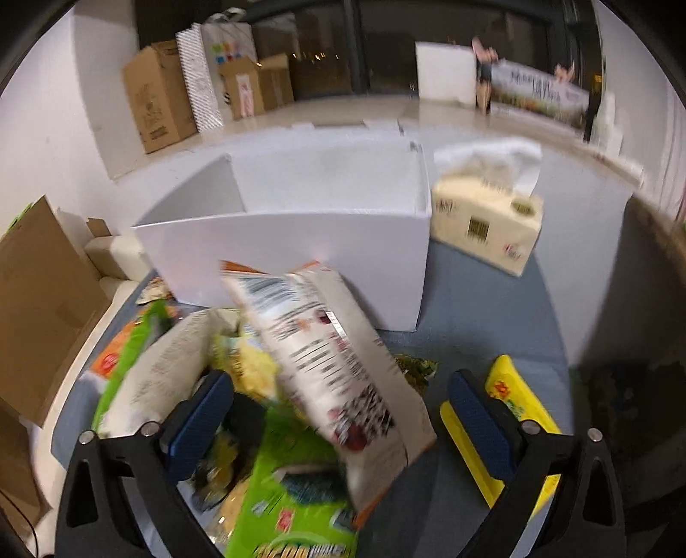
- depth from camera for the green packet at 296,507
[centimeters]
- Roughly 11.6 cm.
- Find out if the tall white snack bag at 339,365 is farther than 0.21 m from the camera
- No
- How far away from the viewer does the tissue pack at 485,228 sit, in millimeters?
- About 249 mm from the camera.
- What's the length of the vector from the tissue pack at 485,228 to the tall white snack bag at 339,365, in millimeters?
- Roughly 231 mm.
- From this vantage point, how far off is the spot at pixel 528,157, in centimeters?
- About 19.2 cm from the camera.
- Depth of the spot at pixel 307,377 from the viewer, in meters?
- The spot at pixel 307,377 sits about 0.119 m away.
